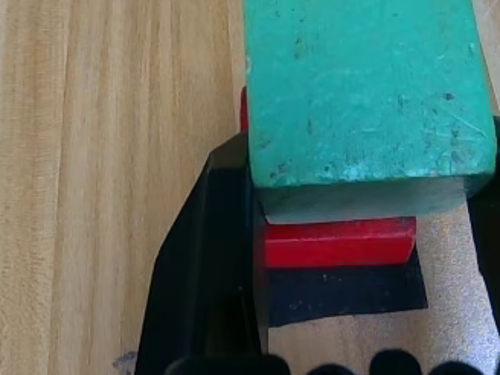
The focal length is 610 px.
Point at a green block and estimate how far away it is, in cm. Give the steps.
Location: (366, 84)
Opposite edges: (247, 99), (489, 81)
Size in pixels = sqrt((489 - 247)**2 + (99 - 81)**2) = 243 px
Real size ~ 3.9 cm
Distance = focal length * real size / size in pixels = 610 * 3.9 / 243 = 9.8 cm
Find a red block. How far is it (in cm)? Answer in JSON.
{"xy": [334, 240], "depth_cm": 13.5}
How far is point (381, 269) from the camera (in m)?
0.167
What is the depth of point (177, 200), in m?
0.182
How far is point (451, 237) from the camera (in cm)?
16.8
